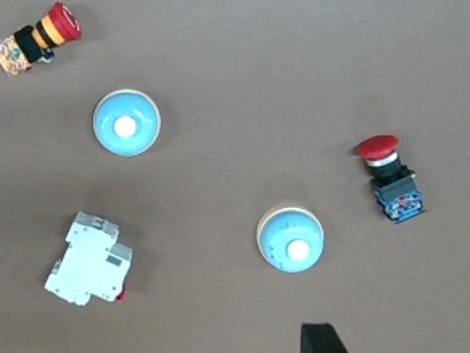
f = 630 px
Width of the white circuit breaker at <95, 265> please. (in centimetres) I'd say 5.9 cm.
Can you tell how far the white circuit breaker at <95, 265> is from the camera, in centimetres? Maybe 58.6 cm.
